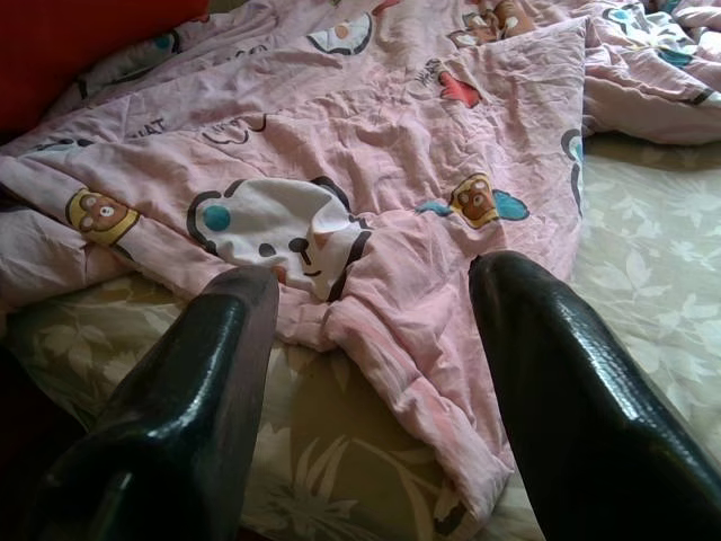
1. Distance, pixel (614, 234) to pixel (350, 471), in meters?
0.392 m.
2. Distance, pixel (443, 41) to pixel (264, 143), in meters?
0.462 m.
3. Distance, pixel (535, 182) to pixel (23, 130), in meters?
0.756 m.
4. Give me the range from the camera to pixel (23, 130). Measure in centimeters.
70.0 cm.
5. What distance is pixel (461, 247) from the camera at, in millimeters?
460 mm.
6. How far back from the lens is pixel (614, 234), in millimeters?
514 mm.
